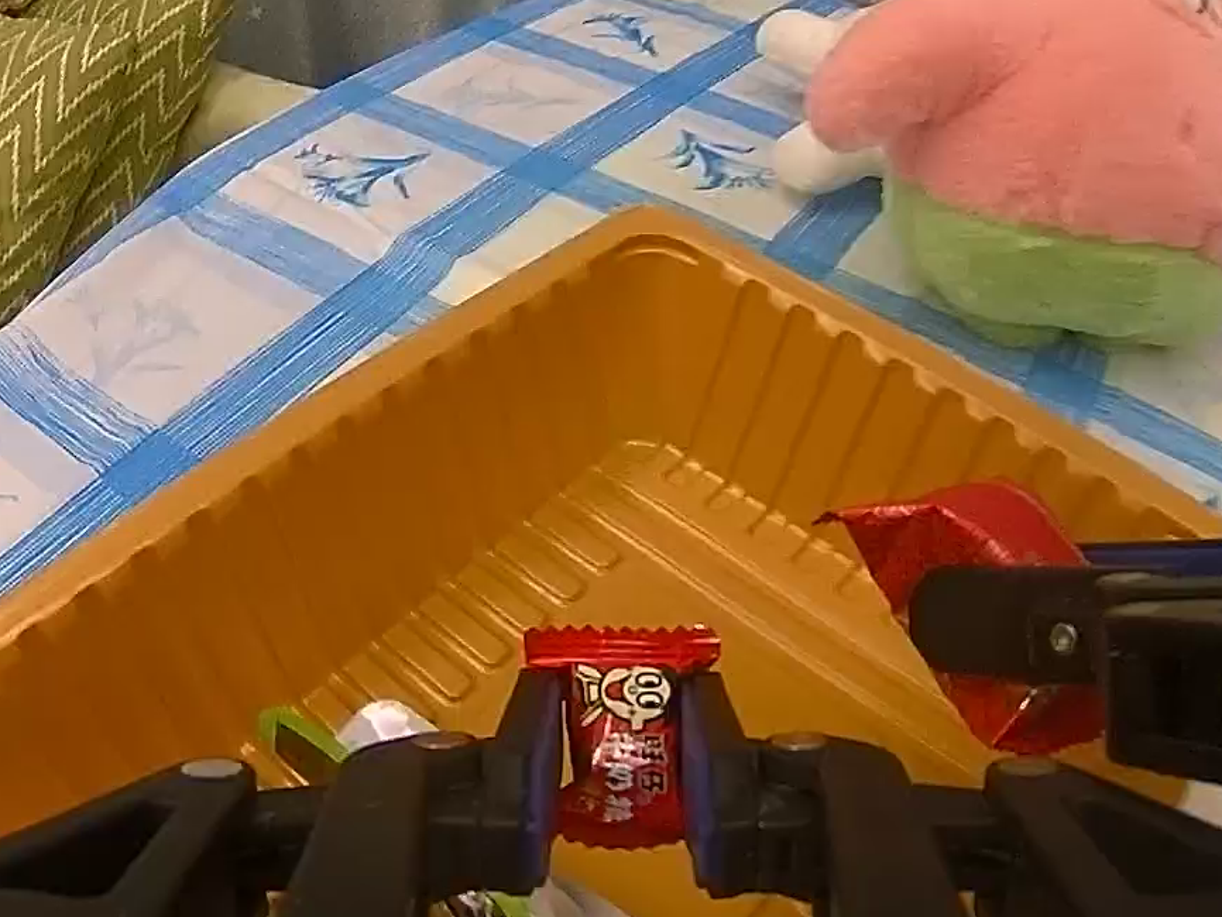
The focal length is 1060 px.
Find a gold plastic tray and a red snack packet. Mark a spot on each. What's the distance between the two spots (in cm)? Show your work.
Gold plastic tray: pixel (625, 432), depth ≈ 33.0 cm
Red snack packet: pixel (625, 802), depth ≈ 13.8 cm
Offset in the image plane ≈ 5.2 cm
Depth offset = 33.0 − 13.8 = 19.2 cm
Total distance = √(offset in the image plane² + depth offset²) = √(5.2² + 19.2²) = 19.9 cm
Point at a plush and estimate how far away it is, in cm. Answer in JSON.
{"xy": [1080, 133], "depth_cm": 30.5}
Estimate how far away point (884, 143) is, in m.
0.33
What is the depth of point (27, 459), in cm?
30.6
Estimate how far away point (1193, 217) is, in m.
0.31
